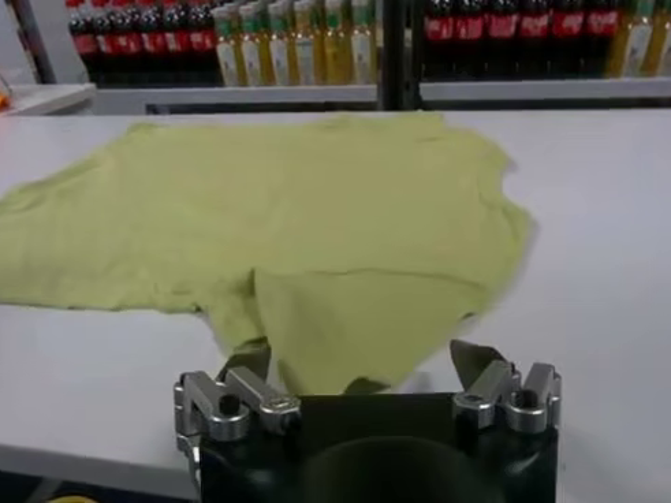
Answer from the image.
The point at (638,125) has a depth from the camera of 56 cm.
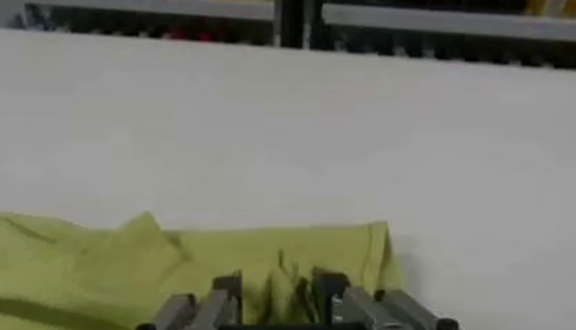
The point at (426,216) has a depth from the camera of 33 cm.
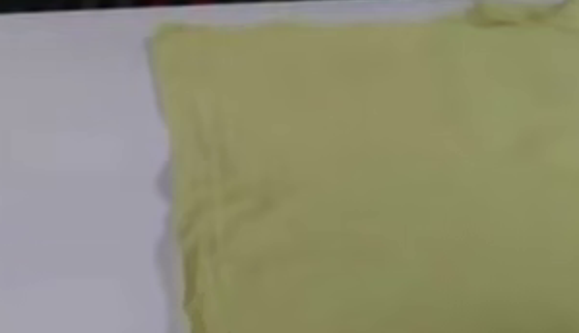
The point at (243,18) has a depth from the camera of 60 cm.
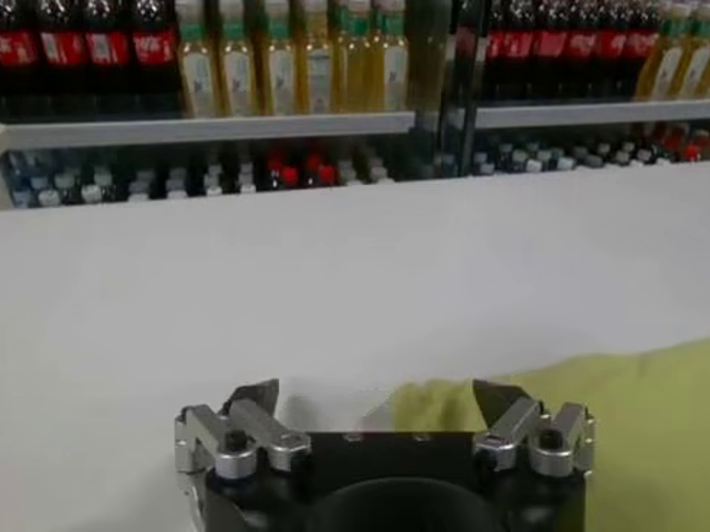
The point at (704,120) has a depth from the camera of 137 cm.
